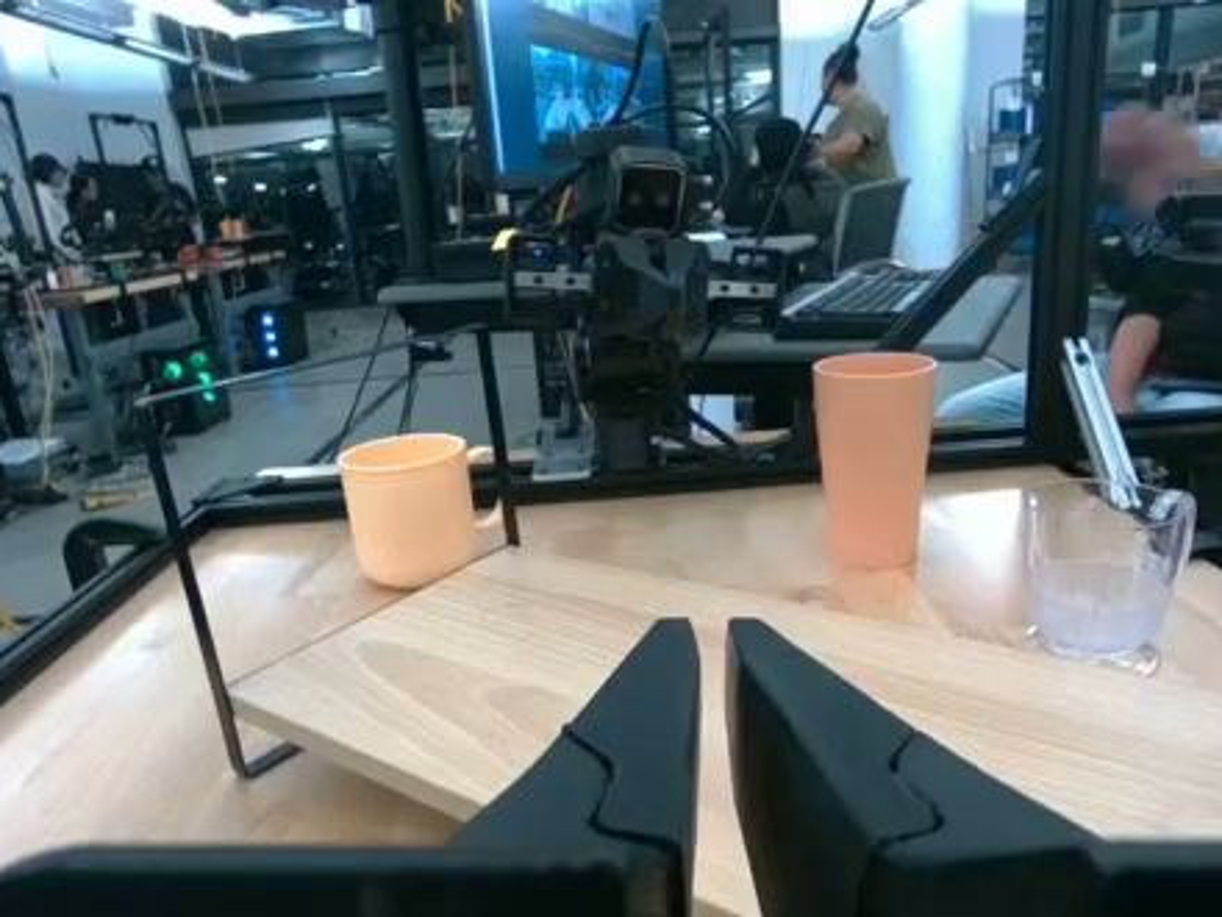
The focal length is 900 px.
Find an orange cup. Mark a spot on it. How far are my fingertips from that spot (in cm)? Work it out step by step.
Where the fingertips would meet: pixel (713, 666), depth ≈ 11.0 cm
Orange cup: pixel (873, 387), depth ≈ 53.9 cm
Ahead = object depth − fingertip depth = 53.9 − 11.0 = 42.9 cm
Right of the fingertips ≈ 13.6 cm
Down from the fingertips ≈ -9.2 cm
Total distance = √(ahead² + right² + down²) = √(42.9² + 13.6² + (-9.2)²) = 45.9 cm
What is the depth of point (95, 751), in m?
0.45
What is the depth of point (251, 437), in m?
4.63
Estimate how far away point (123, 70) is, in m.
4.42
